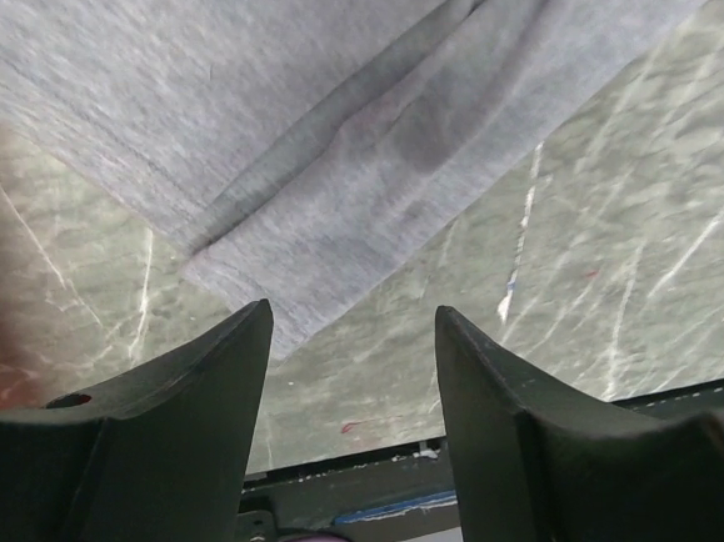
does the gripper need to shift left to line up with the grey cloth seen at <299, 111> yes
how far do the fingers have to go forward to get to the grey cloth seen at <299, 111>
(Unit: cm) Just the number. 7.9
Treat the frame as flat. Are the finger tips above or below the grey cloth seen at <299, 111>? below
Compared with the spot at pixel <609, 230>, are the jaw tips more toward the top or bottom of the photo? bottom
